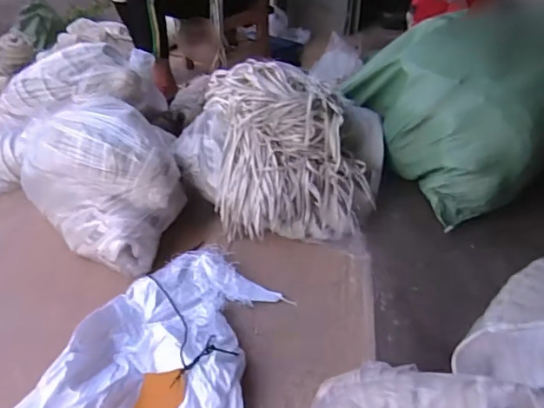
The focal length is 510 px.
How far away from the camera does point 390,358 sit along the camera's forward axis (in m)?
0.97

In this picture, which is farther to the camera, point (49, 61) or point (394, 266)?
point (49, 61)

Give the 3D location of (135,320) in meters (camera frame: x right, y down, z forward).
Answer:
(-0.288, 0.246, 1.067)

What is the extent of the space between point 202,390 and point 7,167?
38.46 inches

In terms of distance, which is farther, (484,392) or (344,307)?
(344,307)

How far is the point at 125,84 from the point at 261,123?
476 mm

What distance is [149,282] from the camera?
3.717ft

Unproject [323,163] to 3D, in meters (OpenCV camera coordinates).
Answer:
(0.127, -0.099, 1.241)

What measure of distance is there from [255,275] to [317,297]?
15.5 cm

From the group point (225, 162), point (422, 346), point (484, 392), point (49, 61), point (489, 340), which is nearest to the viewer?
point (484, 392)

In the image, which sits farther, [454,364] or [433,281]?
[433,281]

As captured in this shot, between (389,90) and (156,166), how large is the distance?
664mm

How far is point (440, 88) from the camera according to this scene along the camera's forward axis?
1229 millimetres

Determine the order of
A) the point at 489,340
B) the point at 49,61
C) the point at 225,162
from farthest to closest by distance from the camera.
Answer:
the point at 49,61 → the point at 225,162 → the point at 489,340

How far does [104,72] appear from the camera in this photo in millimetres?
1457

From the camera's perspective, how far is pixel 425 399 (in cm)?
73.7

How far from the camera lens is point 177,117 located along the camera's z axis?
1719 mm

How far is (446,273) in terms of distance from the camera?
115.5cm

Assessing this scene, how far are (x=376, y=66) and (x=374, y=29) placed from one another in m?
1.28

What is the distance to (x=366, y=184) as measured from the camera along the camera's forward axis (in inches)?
50.51

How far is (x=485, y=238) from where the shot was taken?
1.23m

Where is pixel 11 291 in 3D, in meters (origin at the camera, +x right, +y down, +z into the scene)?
(-0.615, 0.206, 1.195)

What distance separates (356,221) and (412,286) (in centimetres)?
20.4
